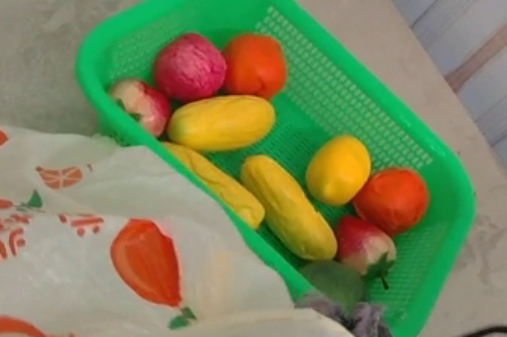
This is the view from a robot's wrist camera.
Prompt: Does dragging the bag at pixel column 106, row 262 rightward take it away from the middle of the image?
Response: no

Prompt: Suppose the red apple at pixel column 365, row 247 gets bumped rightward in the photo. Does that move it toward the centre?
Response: no

